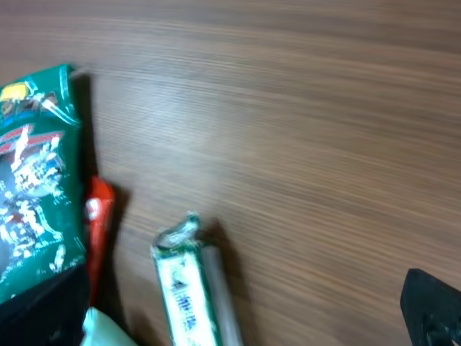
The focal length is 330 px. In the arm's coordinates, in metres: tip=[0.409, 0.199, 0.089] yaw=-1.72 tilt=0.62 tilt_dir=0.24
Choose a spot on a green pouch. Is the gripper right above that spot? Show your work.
Green pouch: pixel (14, 149)
Going straight down, the gripper lands at: (293, 246)
Gap right in the image ≈ -0.196 m
Gap up in the image ≈ 0.065 m
Image right, in the arm's axes = (cos(yaw), sin(yaw)) = (cos(-1.72), sin(-1.72)) = (-0.149, -0.989)
Image up, in the arm's axes = (-sin(yaw), cos(yaw)) = (0.989, -0.149)
Move = gap right × image right + gap up × image up = -0.196 × (-0.149, -0.989) + 0.065 × (0.989, -0.149) = (0.093, 0.184) m
New position = tip + move = (0.409, 0.199) + (0.093, 0.184) = (0.502, 0.383) m
Distance to move = √(0.093² + 0.184²) = 0.206 m
Lined up (within 0.02 m)? 0.206 ≥ 0.02, so no
